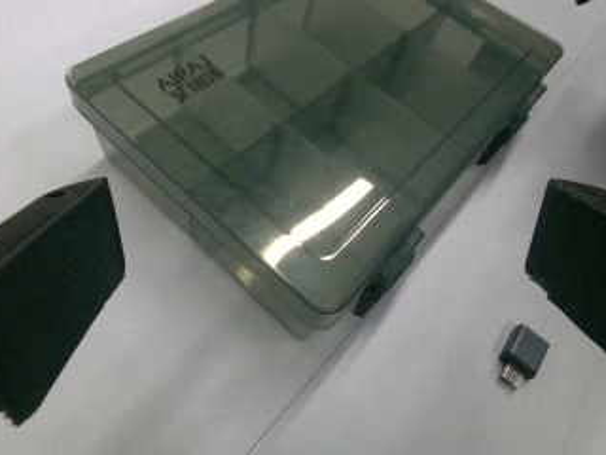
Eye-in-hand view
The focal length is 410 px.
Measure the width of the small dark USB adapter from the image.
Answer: 0.7 inches
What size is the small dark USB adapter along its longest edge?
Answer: 1.0 inches
